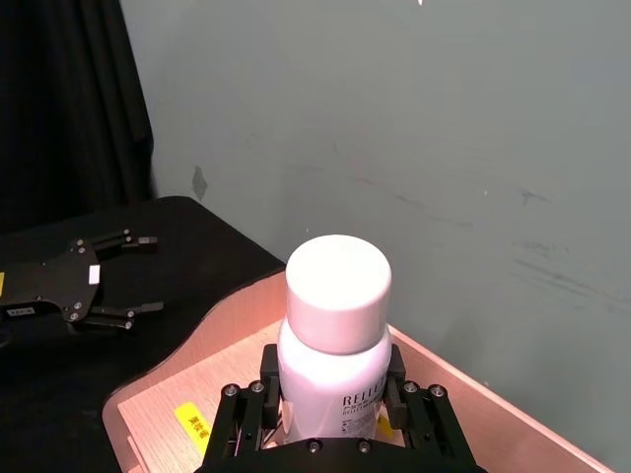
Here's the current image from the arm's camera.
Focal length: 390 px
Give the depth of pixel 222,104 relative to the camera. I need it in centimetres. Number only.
63.4
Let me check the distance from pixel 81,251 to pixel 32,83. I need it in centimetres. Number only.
64.5
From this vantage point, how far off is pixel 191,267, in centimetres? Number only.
60.0
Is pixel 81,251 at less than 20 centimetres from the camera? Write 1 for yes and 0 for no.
0
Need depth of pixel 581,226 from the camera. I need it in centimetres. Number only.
29.1
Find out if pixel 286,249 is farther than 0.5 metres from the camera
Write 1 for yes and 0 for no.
1
